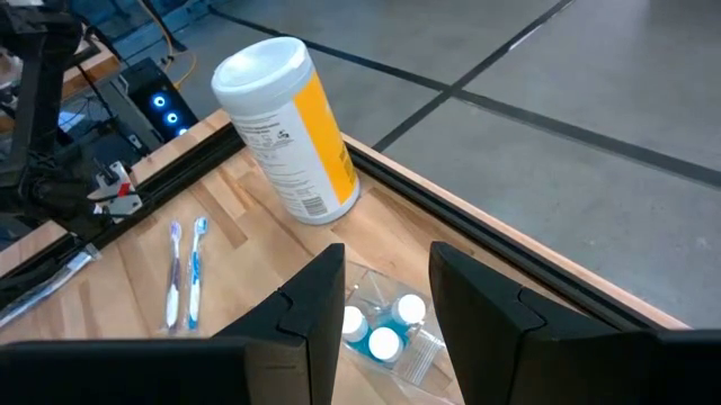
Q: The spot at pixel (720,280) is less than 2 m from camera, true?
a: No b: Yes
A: b
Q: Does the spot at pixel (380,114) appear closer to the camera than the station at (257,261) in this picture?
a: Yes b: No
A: b
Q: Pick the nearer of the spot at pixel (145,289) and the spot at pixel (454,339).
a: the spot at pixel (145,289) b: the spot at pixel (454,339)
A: b
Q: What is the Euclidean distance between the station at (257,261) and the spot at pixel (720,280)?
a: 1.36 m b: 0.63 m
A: a
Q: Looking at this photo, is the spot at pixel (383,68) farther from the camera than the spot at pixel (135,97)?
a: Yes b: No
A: a
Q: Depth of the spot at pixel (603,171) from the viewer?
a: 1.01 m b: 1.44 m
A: b
